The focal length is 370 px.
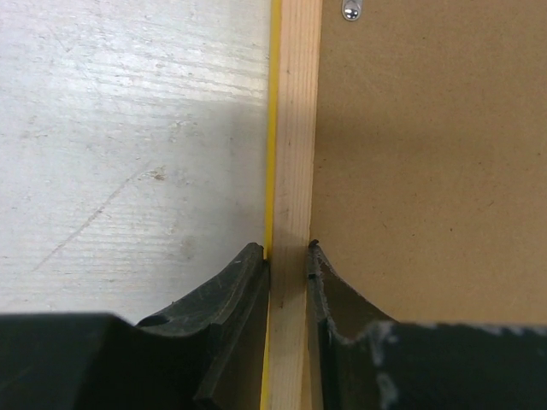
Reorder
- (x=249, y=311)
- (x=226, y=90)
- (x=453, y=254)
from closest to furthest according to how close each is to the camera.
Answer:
(x=249, y=311) < (x=226, y=90) < (x=453, y=254)

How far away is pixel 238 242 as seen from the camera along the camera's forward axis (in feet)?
0.522

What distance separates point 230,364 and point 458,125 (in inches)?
5.48

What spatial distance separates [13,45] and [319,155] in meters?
0.114

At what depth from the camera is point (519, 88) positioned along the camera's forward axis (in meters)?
0.155

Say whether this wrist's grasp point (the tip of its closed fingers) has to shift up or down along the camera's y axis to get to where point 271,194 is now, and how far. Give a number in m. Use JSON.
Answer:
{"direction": "up", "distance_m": 0.023}

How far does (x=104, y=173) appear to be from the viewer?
146mm

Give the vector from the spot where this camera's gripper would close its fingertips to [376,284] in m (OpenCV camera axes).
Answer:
(0.041, 0.017, 0.014)

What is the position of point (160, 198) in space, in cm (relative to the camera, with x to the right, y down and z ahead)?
(-4.5, -0.3, 15.1)

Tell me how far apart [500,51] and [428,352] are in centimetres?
16.6

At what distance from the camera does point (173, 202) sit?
152 millimetres

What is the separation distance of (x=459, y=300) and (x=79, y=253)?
0.170m

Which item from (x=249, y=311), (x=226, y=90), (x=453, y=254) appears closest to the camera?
(x=249, y=311)

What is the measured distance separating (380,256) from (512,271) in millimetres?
72

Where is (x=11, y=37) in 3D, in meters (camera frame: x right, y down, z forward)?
(-0.089, -0.058, 0.132)

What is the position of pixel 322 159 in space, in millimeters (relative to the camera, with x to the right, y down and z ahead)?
(20, -18, 148)

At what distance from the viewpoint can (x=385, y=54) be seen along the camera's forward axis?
144 mm

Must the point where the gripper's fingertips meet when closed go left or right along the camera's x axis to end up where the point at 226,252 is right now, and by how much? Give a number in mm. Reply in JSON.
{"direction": "left", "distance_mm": 25}

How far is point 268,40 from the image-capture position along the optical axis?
0.144 meters

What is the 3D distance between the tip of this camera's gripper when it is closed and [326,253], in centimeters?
1.9

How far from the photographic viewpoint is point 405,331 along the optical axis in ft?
0.104

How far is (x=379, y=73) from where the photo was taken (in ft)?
0.474

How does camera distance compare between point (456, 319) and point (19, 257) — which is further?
point (456, 319)

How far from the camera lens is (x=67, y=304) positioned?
0.503 feet

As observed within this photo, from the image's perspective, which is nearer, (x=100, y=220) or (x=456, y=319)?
(x=100, y=220)

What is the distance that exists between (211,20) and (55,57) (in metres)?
0.057

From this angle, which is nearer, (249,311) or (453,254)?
(249,311)
